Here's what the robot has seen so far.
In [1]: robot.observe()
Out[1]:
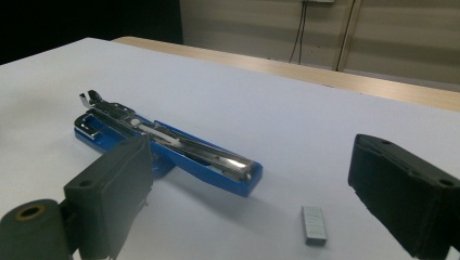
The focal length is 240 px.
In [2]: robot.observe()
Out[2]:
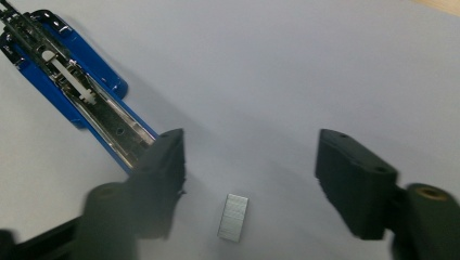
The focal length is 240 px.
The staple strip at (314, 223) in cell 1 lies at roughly 6 inches from the camera.
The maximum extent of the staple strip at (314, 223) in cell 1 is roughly 1 inch.
